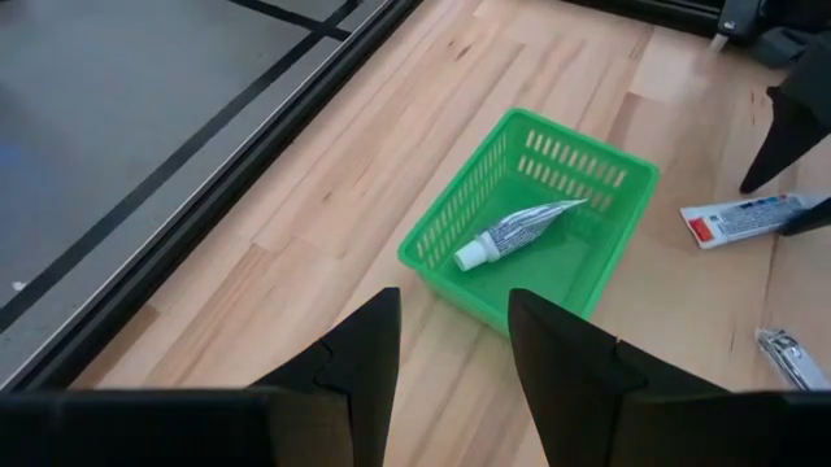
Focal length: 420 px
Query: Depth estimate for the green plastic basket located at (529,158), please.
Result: 12.8 in
